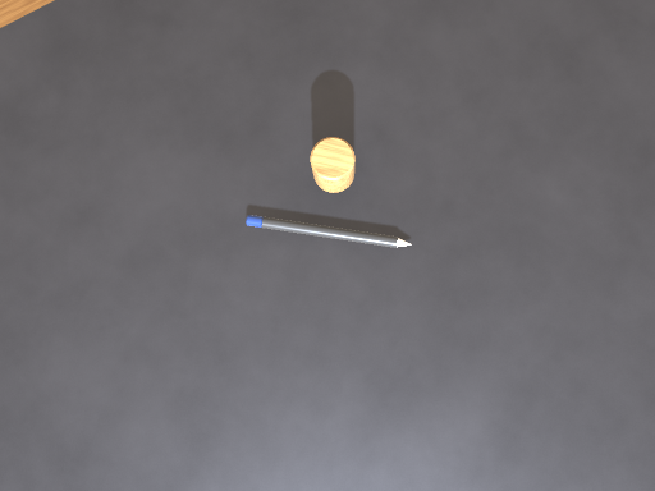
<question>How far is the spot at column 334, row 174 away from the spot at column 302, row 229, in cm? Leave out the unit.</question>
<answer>5</answer>
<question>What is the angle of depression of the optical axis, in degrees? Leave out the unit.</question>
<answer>82</answer>
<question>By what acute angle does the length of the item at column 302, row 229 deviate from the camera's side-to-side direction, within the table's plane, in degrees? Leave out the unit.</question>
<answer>9</answer>
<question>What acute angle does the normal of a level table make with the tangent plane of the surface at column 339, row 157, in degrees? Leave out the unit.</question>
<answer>90</answer>
